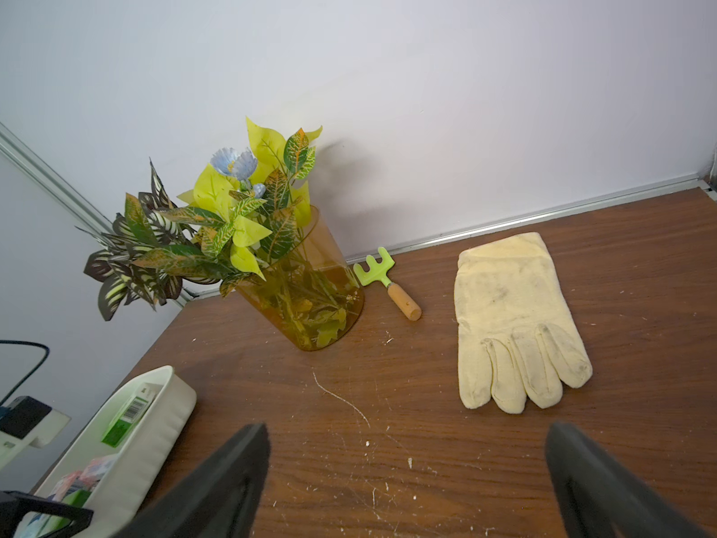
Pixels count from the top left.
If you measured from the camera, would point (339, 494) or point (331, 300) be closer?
point (339, 494)
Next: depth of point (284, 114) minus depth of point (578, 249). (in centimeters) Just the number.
11.2
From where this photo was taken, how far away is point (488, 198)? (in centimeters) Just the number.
49.6
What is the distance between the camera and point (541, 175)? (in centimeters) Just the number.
45.1
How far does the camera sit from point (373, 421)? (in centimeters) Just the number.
36.7
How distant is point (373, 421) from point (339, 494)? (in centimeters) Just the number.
7.6
